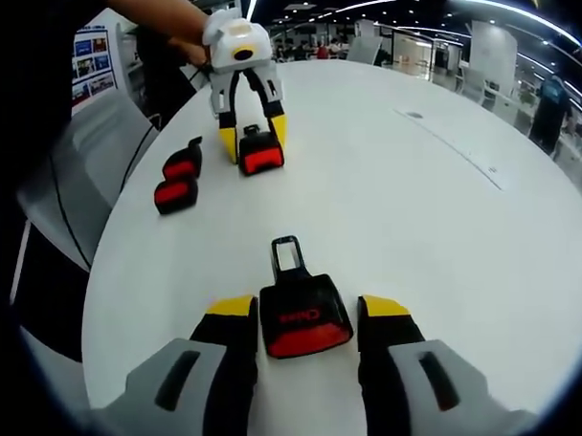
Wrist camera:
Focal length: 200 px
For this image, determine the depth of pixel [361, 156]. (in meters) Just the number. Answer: 0.253
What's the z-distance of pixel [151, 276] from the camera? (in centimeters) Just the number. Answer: 15.9
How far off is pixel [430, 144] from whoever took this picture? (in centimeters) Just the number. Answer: 26.9
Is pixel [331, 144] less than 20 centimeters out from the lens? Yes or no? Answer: no
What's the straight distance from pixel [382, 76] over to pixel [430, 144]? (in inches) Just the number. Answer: 27.1
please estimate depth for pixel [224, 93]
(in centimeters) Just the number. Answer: 22.0
